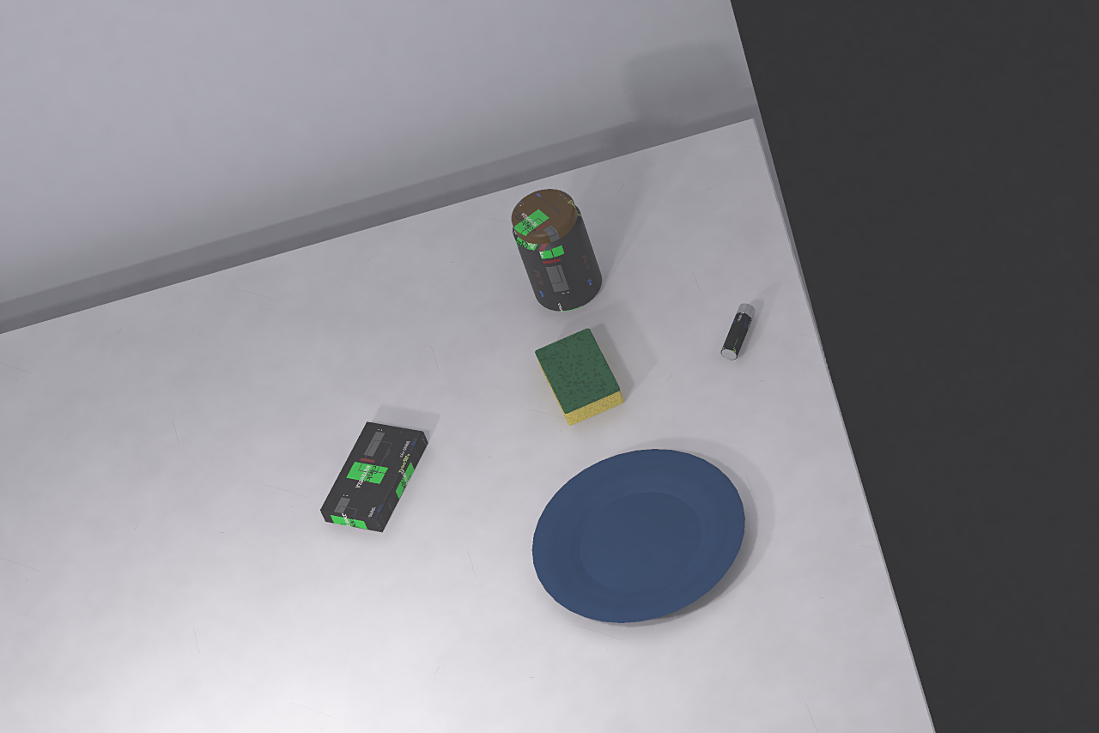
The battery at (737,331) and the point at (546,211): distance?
Somewhere around 0.24 meters.
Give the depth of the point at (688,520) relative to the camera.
Approximately 3.25 meters.
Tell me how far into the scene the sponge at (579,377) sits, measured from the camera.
Estimated at 3.38 meters.
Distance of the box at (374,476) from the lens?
About 3.36 meters.
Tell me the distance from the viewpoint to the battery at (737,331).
About 3.38 meters.
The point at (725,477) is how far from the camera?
Approximately 3.26 meters.
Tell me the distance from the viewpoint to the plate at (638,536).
Roughly 3.25 meters from the viewpoint.
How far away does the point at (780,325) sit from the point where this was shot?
It's 3.39 meters away.
